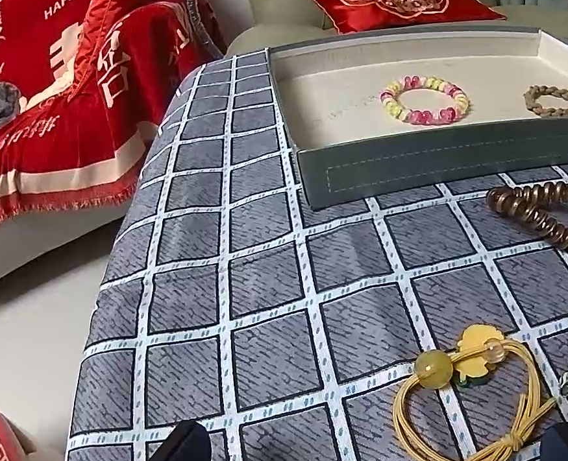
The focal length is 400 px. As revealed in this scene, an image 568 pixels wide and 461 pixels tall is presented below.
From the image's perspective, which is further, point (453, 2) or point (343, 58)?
point (453, 2)

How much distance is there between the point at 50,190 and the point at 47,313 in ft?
1.346

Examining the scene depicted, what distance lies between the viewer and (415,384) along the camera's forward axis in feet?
0.406

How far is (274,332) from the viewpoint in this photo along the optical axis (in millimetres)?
158

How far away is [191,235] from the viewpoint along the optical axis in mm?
215

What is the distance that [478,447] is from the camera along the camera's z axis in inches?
4.02

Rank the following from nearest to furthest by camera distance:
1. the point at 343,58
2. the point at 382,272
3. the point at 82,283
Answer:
the point at 382,272 < the point at 343,58 < the point at 82,283

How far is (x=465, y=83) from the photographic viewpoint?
11.60 inches

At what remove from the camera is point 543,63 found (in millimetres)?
334

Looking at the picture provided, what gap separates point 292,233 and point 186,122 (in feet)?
0.589

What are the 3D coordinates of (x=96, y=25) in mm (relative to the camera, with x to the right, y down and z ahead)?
(-503, -539, 855)

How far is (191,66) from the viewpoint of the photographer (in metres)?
0.795

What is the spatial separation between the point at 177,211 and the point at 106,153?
733mm

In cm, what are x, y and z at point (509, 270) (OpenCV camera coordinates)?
(9.6, 1.4, 15.1)

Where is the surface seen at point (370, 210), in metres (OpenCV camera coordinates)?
(0.043, -0.010, 0.197)

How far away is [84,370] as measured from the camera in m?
0.159

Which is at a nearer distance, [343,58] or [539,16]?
[343,58]

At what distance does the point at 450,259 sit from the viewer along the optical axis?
6.41 inches

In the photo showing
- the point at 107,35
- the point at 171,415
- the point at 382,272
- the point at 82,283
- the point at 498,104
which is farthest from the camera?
the point at 82,283

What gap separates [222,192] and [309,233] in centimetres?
7.6

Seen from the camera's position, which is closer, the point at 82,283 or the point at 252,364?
the point at 252,364

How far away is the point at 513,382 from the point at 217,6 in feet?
5.457

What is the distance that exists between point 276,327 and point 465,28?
13.82 inches
